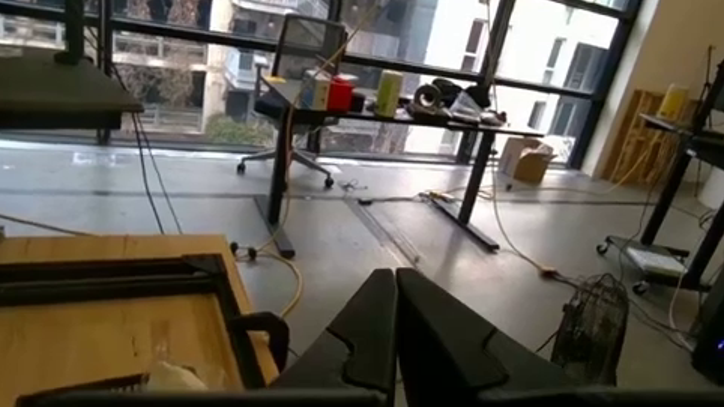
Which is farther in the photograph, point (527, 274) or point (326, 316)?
point (527, 274)

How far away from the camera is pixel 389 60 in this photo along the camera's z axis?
3966mm

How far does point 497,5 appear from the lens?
4217 millimetres

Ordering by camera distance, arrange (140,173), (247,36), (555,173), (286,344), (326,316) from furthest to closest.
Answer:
(555,173) > (247,36) > (140,173) > (326,316) > (286,344)

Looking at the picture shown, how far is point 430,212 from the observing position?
3.527 m

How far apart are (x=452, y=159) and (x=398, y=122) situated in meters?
2.244

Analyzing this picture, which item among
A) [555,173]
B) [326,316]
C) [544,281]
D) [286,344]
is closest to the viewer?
[286,344]

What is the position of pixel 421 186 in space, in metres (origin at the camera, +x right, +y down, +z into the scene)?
(0.475, -0.133, 3.915)

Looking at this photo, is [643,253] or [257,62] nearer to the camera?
[643,253]

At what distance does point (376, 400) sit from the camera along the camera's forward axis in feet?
0.116

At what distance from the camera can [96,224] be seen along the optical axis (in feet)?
7.997

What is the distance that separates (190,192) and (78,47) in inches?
68.25

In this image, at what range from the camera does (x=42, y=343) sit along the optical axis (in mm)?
558

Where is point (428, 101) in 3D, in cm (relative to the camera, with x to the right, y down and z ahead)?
(39.2, -60.0, 286.1)

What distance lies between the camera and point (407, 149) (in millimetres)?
4372

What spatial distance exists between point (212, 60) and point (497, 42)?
2499mm

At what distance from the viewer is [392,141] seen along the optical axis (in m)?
4.268

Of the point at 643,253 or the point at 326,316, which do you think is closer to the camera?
the point at 326,316

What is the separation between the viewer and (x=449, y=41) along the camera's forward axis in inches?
163.35

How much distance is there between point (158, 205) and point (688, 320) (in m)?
3.035

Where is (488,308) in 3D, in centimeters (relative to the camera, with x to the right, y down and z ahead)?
(64.4, 53.4, 248.2)

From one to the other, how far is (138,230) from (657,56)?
16.426 feet

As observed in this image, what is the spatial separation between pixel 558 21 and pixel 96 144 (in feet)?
13.635
